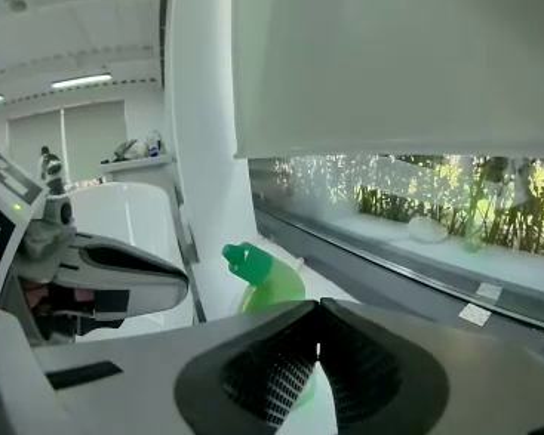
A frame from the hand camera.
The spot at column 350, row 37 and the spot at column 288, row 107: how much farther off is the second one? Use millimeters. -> 159
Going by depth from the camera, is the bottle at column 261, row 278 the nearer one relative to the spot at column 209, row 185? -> Yep.
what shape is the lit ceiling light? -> It's a long, thin strip.
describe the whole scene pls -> A wrist or gripper camera looks past its dark jaws at a green container on a white ledge beside a window. A partly lowered blind covers the upper window, with plants visible outside below it. On the left there's another robot arm, with a white tub-like fixture and a bright room behind it.
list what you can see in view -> Gripper jaws, a green bottle, a window with a blind, plants outside, another robot arm, a white tub-like fixture and a ceiling light.
